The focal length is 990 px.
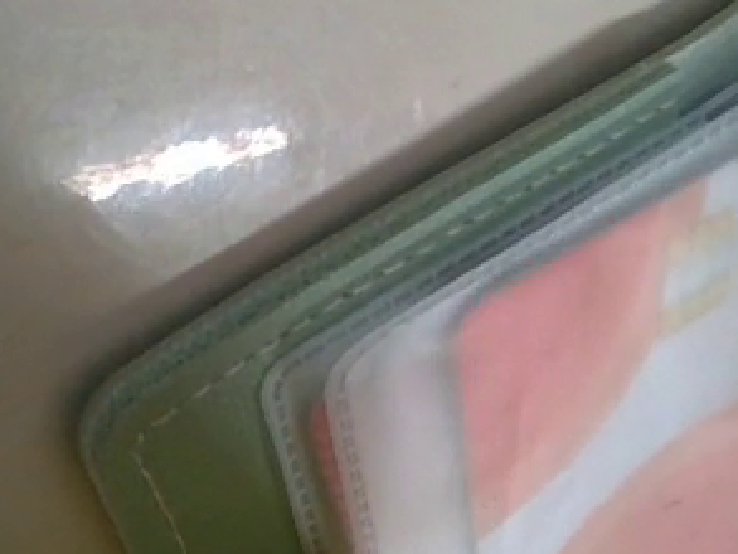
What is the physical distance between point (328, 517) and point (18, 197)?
3.8 centimetres

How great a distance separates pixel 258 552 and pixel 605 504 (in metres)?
0.041

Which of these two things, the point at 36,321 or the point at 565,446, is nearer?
the point at 36,321

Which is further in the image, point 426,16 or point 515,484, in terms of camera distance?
point 515,484

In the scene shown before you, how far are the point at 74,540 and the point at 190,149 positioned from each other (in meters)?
0.031

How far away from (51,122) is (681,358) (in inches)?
2.67

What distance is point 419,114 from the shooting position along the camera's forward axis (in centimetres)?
7.6

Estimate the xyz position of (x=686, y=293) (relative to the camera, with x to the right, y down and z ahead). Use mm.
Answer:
(30, 1, 95)

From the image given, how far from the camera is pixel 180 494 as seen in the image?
0.074 meters

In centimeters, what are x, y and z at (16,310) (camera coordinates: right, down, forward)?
(-2.2, 0.2, 6.1)

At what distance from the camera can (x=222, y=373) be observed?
0.234 feet

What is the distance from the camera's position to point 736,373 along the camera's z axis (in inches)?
4.25

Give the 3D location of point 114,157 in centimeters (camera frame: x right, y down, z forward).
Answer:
(-1.6, -0.7, 6.0)

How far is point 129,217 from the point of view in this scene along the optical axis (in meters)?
0.063

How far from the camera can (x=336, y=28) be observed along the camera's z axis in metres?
0.067

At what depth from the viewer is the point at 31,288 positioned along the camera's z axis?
0.199ft

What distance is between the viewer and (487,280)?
0.258 ft

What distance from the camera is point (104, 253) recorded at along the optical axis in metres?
0.063
